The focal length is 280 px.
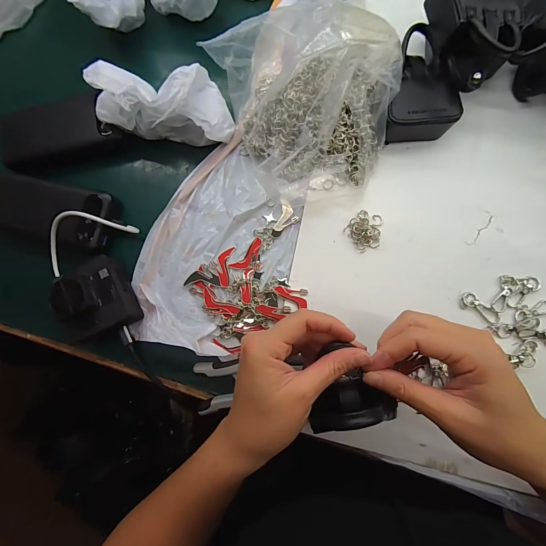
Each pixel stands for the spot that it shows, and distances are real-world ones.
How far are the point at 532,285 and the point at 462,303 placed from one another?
6.8cm

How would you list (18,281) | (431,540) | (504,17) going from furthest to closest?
(18,281) → (504,17) → (431,540)

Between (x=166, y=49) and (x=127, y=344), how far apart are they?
0.408 m

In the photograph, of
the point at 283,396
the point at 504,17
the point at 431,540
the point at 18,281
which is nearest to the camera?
the point at 283,396

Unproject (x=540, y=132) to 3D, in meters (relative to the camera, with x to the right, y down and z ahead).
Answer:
(0.289, -0.152, 0.316)

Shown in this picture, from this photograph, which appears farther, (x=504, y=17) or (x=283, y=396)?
(x=504, y=17)

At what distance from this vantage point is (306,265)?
31.6cm

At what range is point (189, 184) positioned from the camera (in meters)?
0.333

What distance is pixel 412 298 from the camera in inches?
11.85

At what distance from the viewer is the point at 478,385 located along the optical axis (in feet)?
0.569

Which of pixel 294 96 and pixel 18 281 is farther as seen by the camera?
pixel 18 281

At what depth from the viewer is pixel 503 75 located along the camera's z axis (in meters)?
0.327

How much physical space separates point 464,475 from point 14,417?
0.960m

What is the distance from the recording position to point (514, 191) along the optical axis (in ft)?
1.024

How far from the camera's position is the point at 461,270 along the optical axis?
0.301m

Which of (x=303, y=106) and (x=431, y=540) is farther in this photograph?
(x=303, y=106)

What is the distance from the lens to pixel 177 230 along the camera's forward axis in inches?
12.92

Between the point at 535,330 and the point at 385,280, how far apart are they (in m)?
0.149

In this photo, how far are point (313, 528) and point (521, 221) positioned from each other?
0.363 metres

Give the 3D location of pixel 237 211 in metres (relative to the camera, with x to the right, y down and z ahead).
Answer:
(-0.042, -0.069, 0.323)

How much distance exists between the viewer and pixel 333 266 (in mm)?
315

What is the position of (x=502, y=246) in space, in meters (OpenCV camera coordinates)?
(0.242, -0.027, 0.303)

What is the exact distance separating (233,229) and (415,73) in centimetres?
24.9
